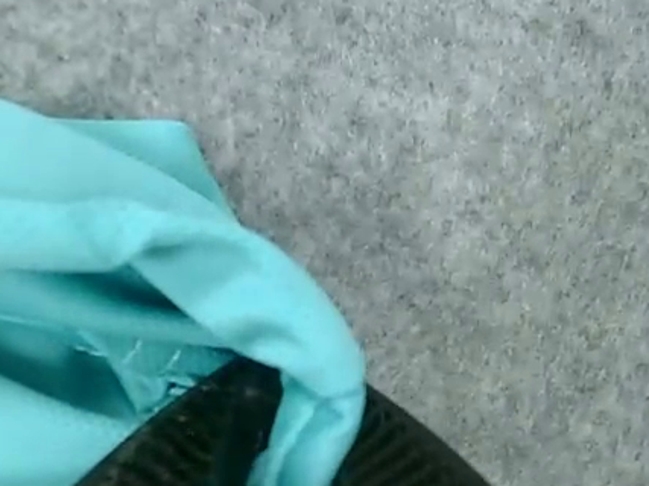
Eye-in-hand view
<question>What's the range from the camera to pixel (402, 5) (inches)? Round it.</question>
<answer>6 in.</answer>
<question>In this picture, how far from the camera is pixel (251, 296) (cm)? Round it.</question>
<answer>12 cm.</answer>
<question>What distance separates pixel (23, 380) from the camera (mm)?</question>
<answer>126 mm.</answer>
